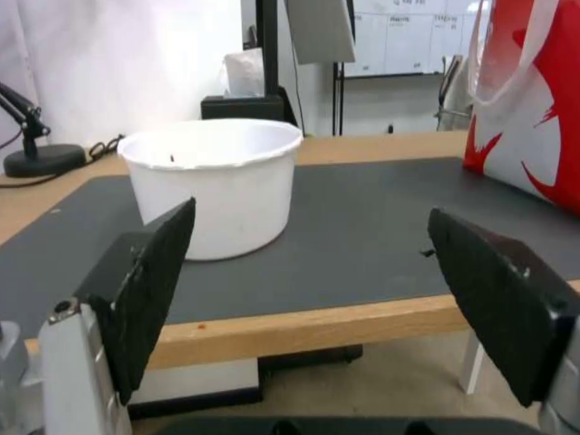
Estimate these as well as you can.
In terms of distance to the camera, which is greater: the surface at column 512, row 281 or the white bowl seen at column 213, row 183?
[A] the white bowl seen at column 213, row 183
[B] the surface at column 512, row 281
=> A
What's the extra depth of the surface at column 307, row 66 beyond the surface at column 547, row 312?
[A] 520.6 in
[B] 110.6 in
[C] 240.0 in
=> B
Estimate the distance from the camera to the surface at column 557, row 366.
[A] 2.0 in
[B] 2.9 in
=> B
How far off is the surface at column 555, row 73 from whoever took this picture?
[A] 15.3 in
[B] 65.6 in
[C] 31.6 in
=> A
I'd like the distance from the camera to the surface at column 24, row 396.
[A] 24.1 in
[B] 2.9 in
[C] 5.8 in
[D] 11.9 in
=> B
